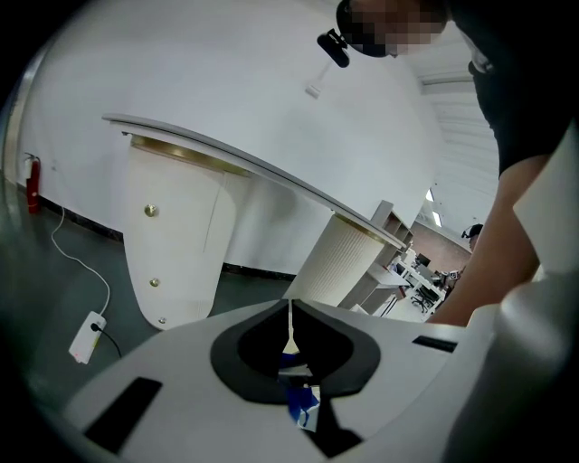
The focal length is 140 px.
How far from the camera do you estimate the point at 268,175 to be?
0.256 m

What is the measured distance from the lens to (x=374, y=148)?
2.788 ft

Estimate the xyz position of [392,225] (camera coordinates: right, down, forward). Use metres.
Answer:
(1.062, -0.082, 1.215)

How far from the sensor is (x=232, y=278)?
937mm

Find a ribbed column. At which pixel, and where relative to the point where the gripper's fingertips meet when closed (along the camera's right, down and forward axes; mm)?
(339,261), offset (215, 72, 467)

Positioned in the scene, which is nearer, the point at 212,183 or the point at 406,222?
the point at 212,183

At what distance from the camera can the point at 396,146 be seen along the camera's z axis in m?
0.895

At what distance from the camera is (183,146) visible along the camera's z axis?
161mm

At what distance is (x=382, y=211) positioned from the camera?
3.496ft

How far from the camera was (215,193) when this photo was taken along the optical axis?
29.4cm

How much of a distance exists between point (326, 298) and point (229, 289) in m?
0.625

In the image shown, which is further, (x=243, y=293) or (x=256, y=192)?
(x=243, y=293)

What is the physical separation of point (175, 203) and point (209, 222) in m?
0.097

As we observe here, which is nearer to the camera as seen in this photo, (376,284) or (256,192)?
(256,192)

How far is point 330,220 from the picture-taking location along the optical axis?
0.641 meters

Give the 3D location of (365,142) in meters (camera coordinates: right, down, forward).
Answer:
(0.558, -0.666, 0.809)

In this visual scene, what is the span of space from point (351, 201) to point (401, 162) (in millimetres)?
705

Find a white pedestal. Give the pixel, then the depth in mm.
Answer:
[175,235], 276 mm

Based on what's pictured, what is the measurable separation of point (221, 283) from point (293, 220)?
0.666 meters
